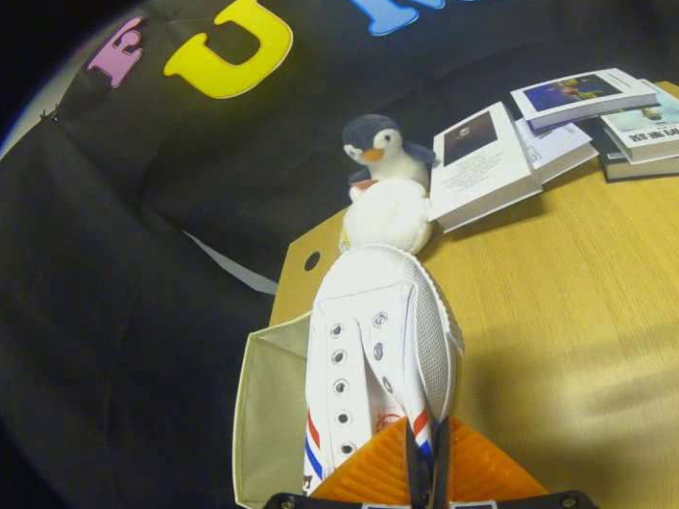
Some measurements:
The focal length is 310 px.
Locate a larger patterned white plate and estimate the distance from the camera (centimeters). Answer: Not found.
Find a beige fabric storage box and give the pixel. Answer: x=272, y=411
